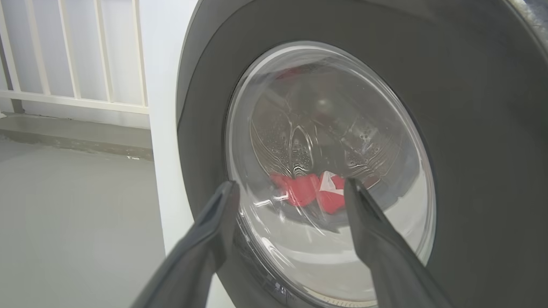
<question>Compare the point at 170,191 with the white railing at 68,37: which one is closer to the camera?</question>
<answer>the point at 170,191</answer>
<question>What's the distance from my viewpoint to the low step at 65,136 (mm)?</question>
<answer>roughly 1411 millimetres</answer>
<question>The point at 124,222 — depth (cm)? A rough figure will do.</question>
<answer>roughly 95 centimetres</answer>
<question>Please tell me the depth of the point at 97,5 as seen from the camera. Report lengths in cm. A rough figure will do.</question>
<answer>roughly 122 centimetres</answer>
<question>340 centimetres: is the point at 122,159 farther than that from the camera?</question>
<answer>no</answer>
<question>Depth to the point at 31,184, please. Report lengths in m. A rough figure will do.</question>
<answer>roughly 1.12 metres</answer>
